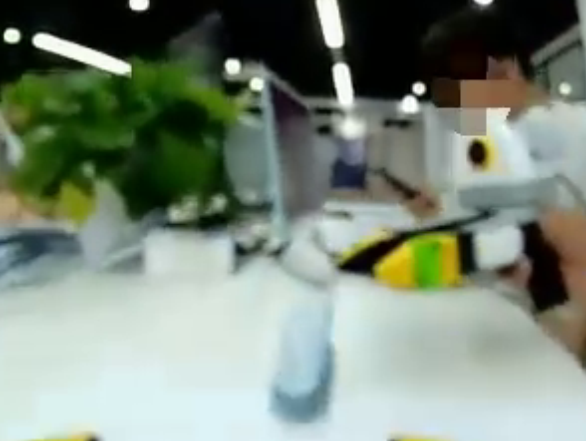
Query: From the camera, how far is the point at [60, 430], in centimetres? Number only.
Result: 16.2
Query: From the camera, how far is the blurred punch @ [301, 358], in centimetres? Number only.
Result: 18.8
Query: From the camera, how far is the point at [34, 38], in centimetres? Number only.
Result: 404.5
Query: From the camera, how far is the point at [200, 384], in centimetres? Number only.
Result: 22.5
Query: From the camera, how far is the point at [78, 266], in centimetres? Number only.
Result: 47.5
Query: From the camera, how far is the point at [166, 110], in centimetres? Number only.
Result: 47.8
